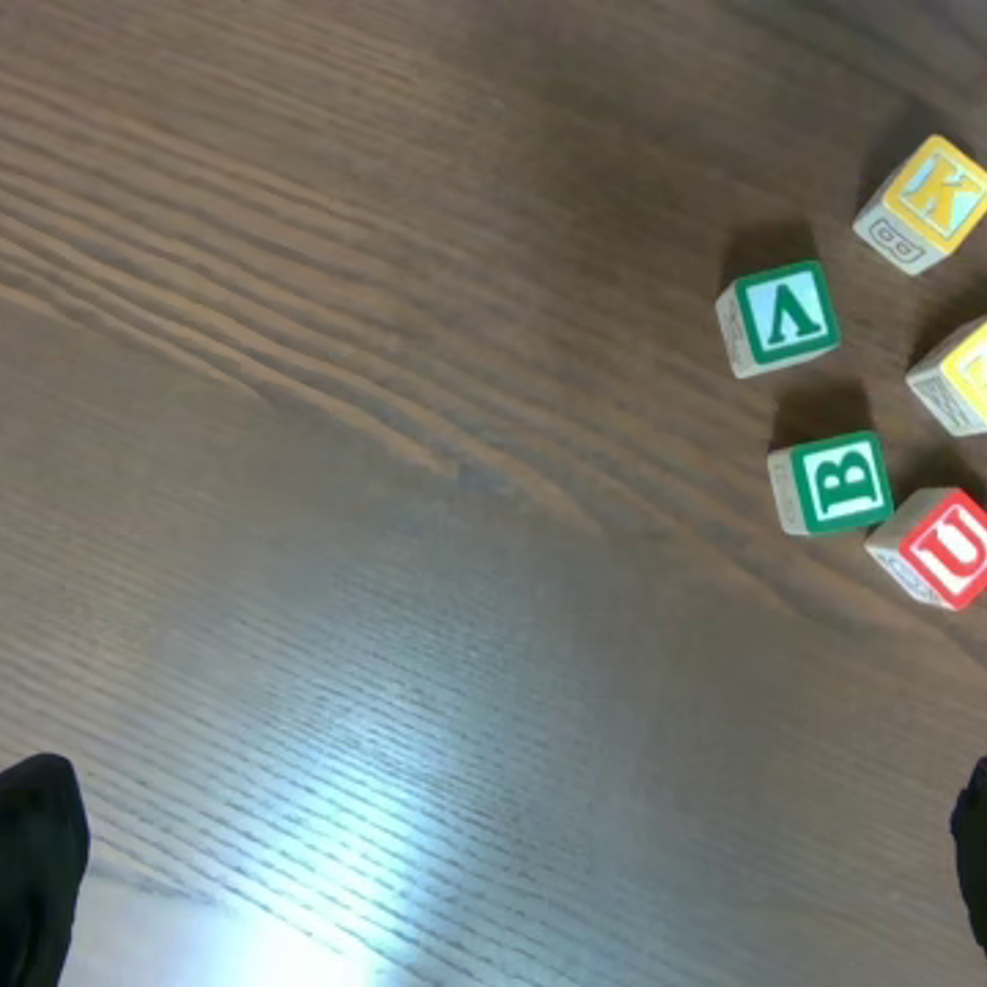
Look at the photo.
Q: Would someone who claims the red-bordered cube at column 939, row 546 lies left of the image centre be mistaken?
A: yes
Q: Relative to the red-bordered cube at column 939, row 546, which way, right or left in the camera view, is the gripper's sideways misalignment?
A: left
